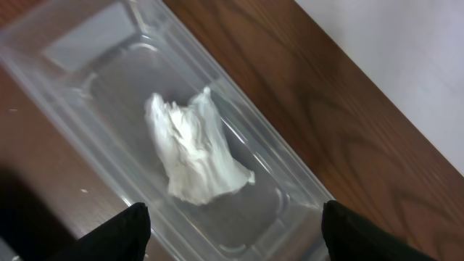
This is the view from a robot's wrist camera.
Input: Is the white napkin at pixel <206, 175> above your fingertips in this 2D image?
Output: Yes.
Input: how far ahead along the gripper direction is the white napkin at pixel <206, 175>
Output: About 15.4 cm along the axis.
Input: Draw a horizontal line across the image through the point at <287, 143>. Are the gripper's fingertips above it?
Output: No.
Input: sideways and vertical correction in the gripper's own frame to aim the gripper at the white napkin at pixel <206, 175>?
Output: Move 3.1 cm left and 9.6 cm down.
